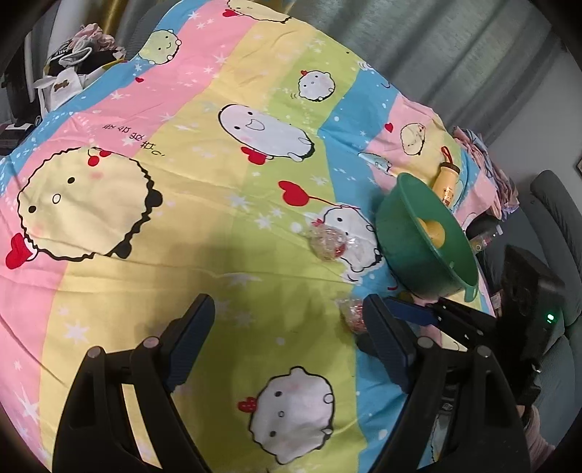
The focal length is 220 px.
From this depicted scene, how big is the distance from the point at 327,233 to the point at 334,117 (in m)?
0.344

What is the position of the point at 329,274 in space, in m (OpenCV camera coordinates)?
(0.036, 0.036, 0.214)

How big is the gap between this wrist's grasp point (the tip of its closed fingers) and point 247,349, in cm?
5.4

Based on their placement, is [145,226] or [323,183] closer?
[145,226]

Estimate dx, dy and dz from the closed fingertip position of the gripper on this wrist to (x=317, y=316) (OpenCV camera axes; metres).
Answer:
(0.022, 0.032, 0.051)

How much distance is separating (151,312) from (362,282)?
0.201 meters

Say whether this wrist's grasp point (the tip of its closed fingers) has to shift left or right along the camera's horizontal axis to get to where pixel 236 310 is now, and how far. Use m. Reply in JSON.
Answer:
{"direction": "left", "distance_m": 0.040}

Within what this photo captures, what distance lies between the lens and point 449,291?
22.5 centimetres

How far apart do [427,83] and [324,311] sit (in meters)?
1.125

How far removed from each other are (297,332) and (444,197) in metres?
0.558

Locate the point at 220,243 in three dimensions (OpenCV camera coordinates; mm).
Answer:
(-59, 4, 178)

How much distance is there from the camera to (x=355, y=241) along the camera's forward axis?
268 mm

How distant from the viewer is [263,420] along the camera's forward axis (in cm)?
11.1

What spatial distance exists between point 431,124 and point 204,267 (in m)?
0.610

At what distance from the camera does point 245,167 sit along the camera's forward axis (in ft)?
0.809

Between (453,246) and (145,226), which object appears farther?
(453,246)

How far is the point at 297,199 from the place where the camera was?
0.259 m

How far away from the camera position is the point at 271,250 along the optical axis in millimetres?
199

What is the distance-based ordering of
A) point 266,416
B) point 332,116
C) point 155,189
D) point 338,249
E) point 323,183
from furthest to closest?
point 332,116 > point 323,183 > point 338,249 > point 155,189 > point 266,416

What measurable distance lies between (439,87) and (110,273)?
1317 mm

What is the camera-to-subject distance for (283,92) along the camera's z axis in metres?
0.380

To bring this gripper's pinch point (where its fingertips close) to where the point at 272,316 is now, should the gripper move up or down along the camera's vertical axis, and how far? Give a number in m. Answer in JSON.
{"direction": "down", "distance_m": 0.026}

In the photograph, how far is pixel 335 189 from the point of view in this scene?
12.49 inches

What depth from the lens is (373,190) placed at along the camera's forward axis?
1.248 feet

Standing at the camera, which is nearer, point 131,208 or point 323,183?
point 131,208

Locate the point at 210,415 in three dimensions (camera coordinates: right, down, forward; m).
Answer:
(-0.051, 0.111, 0.100)

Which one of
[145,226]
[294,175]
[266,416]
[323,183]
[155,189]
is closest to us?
[266,416]
